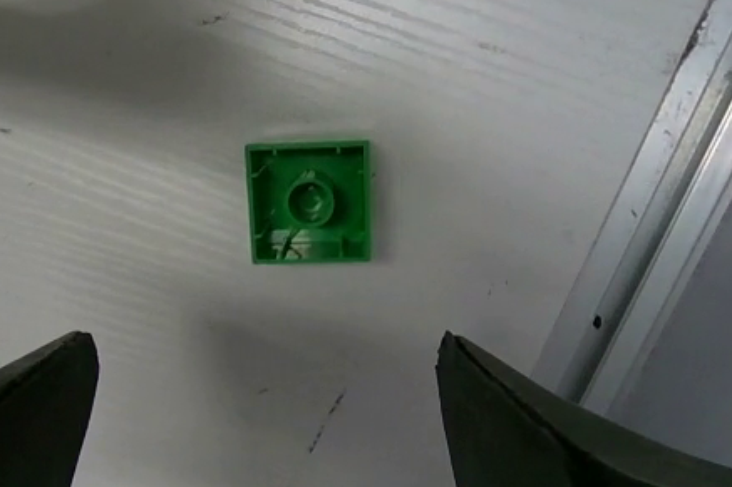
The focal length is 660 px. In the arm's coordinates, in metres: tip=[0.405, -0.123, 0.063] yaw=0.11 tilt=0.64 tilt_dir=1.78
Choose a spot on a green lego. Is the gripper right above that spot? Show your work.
Green lego: pixel (310, 186)
Where the gripper would land: (286, 287)
Error right in the image ≈ 0.008 m
Error up in the image ≈ 0.033 m
Image right, in the arm's axes = (cos(yaw), sin(yaw)) = (cos(0.11), sin(0.11)) = (0.994, 0.110)
Image up, in the arm's axes = (-sin(yaw), cos(yaw)) = (-0.110, 0.994)
Move = error right × image right + error up × image up = 0.008 × (0.994, 0.110) + 0.033 × (-0.110, 0.994) = (0.004, 0.034) m
Goal = tip + move = (0.405, -0.123) + (0.004, 0.034) = (0.409, -0.089) m
Distance to move = √(0.004² + 0.034²) = 0.034 m
Lined up (within 0.02 m)? 0.034 ≥ 0.02, so no
